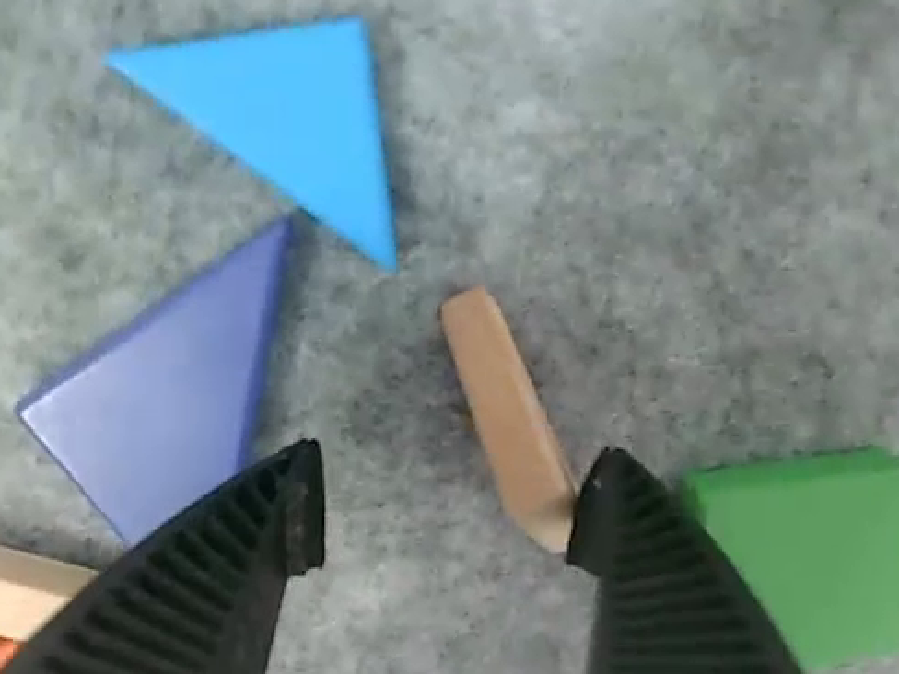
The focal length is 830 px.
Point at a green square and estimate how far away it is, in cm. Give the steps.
Position in the image: (804, 549)
Edges: (794, 458), (822, 670)
Apparent size = sqrt((822 - 794)^2 + (670 - 458)^2) = 214 px
Physical size: about 3.7 cm
Distance from the camera = focal length * physical size / apparent size = 830 * 3.7 / 214 = 14.4 cm
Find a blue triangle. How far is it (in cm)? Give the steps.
Position in the image: (284, 105)
Edges: (248, 164), (355, 19)
Apparent size = sqrt((355 - 248)^2 + (164 - 19)^2) = 180 px
Physical size: about 2.4 cm
Distance from the camera = focal length * physical size / apparent size = 830 * 2.4 / 180 = 11.1 cm
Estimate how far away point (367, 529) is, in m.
0.14
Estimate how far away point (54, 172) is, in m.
0.12
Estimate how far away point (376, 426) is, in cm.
13.5
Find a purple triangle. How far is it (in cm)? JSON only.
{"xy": [166, 395], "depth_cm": 12.0}
